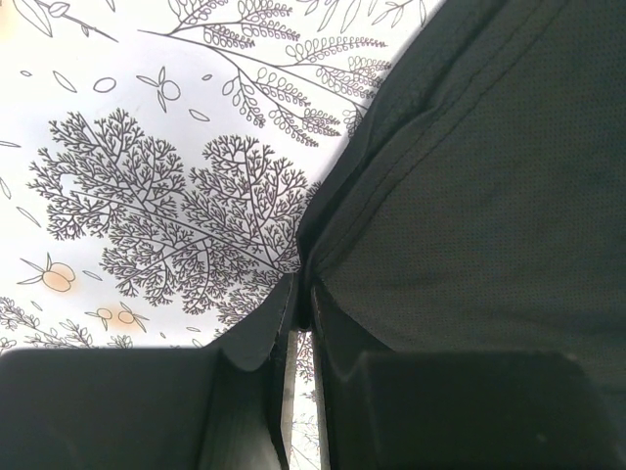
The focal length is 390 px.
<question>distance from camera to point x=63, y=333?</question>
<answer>167 mm</answer>
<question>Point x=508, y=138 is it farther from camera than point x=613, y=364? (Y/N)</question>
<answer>N</answer>
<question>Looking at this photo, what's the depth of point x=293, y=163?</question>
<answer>127 mm</answer>
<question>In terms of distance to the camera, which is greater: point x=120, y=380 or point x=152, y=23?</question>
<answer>Point x=152, y=23</answer>
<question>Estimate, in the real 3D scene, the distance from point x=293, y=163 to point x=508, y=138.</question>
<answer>70 mm</answer>
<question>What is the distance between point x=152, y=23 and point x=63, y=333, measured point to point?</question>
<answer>134 mm</answer>
